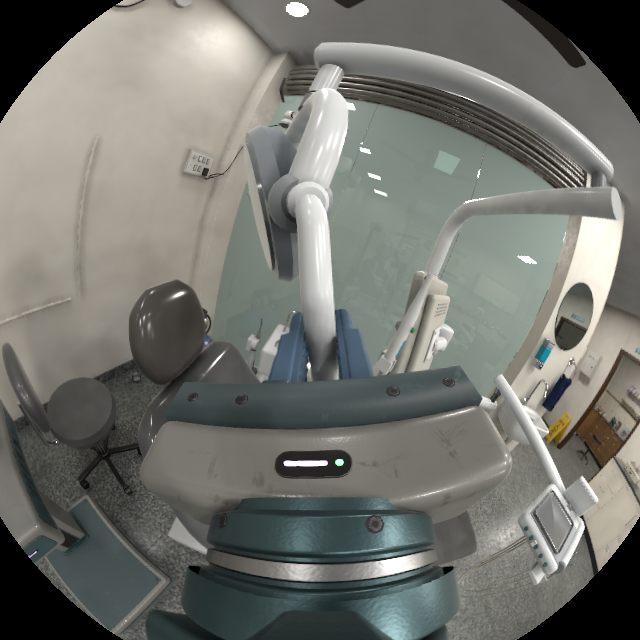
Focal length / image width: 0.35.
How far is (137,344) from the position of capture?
25.5 centimetres

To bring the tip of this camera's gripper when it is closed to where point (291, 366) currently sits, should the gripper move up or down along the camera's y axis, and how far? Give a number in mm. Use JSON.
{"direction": "down", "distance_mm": 20}

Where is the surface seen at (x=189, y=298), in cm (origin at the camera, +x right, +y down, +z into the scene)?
(-23.7, -3.9, 36.4)

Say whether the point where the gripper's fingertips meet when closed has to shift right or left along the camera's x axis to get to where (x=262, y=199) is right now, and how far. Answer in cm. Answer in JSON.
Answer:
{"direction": "left", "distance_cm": 5.2}

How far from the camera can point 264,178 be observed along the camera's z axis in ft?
0.51

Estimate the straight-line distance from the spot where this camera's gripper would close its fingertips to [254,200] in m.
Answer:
0.19

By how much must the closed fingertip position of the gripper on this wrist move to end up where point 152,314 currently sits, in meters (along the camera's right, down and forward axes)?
(-0.251, -0.010, 0.110)

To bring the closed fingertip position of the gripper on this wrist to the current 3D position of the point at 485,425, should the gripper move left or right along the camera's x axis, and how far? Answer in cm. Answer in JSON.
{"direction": "right", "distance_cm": 4.6}

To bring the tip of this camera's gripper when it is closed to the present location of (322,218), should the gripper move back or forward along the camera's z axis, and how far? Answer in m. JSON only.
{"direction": "back", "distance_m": 0.048}

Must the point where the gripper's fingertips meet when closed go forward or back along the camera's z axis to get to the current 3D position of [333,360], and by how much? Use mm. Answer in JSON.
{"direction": "back", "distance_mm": 28}

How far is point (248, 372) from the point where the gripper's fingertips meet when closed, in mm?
457

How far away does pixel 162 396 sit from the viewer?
292 mm

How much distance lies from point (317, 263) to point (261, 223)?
0.480 feet

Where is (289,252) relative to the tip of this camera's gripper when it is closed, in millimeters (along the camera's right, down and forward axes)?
(-29, -63, 33)

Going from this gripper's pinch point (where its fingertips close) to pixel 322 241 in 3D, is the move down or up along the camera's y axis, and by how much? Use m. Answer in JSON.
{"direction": "up", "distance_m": 0.044}

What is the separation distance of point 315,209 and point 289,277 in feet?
0.43

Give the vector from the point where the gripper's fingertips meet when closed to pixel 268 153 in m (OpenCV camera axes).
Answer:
(-0.044, -0.141, -0.014)

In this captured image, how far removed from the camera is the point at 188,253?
59.92 inches

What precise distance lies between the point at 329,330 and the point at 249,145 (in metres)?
0.21

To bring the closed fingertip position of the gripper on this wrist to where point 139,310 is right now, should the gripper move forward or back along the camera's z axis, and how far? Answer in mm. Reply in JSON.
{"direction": "forward", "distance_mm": 95}
